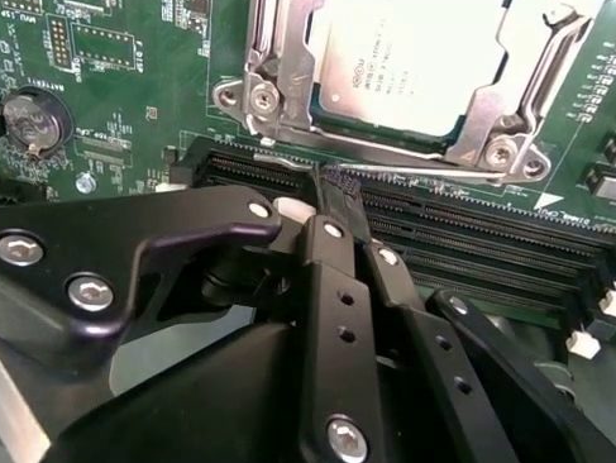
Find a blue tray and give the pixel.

I can't find the blue tray in this picture.

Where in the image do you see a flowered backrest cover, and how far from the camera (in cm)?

I don't see a flowered backrest cover.

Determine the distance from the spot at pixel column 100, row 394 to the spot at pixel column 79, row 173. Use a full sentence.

The spot at pixel column 100, row 394 and the spot at pixel column 79, row 173 sit about 13.3 cm from each other.

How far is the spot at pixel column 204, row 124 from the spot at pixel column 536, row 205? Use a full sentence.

The spot at pixel column 204, row 124 and the spot at pixel column 536, row 205 sit about 10.9 cm from each other.

